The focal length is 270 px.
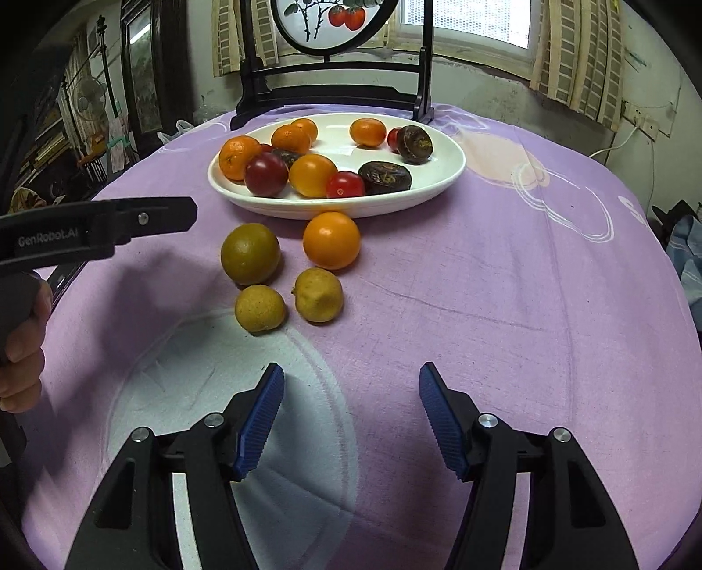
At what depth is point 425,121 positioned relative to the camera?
348 mm

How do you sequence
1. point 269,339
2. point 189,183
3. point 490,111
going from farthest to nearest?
point 490,111 > point 189,183 > point 269,339

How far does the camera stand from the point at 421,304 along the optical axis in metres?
0.155

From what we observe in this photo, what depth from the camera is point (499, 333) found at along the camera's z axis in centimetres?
14.1

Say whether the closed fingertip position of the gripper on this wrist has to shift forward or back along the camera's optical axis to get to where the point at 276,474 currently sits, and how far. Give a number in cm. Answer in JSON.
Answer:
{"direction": "back", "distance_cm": 3.0}

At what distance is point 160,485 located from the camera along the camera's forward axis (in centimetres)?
4.8

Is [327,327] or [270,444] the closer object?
[270,444]

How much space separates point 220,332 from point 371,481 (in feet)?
0.376

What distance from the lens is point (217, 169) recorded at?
0.217 meters

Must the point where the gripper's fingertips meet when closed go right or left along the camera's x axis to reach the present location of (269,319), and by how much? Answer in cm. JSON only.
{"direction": "left", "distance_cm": 4.4}

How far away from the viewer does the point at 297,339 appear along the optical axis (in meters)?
0.142

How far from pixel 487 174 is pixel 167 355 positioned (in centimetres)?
34.3

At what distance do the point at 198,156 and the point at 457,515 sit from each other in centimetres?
47.7

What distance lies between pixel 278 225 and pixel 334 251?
74 millimetres

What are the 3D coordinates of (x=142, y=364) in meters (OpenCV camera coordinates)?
(-0.133, 0.041, 0.129)

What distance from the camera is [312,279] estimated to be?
5.43 inches

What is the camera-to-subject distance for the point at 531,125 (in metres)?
0.670

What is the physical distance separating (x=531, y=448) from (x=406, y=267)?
0.131m

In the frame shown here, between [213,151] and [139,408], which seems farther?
[213,151]

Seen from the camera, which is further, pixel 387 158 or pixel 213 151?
pixel 213 151

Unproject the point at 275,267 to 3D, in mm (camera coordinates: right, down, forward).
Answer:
(-47, -19, 160)

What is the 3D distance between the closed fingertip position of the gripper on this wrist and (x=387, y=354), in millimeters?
20

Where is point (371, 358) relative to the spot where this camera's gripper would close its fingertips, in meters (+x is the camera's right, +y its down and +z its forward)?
(0.009, -0.007, 0.006)

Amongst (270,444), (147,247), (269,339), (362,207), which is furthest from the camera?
(147,247)

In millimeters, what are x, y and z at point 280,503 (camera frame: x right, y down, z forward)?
(-32, 90, 91)

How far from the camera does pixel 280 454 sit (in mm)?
105

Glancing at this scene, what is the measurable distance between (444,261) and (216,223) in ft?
0.620
